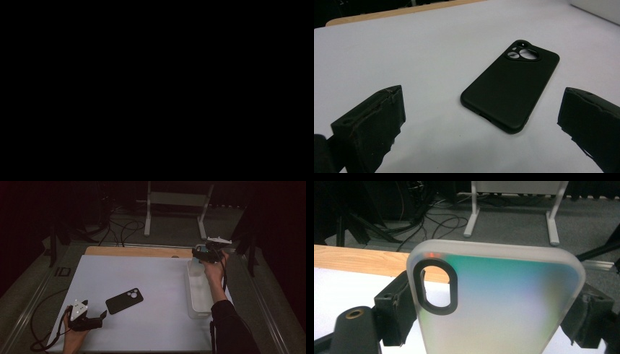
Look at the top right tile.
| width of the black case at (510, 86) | 7.6 cm |
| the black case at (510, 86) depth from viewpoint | 19.4 cm |
